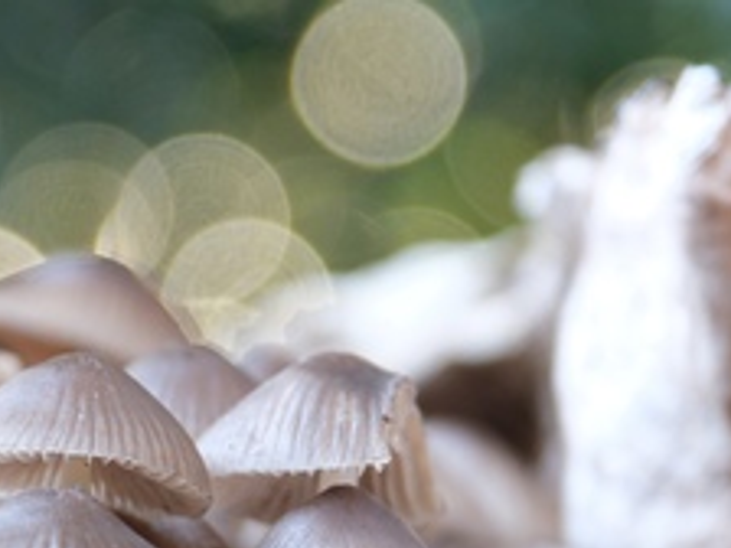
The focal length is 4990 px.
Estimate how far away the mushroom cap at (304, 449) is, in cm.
50.7
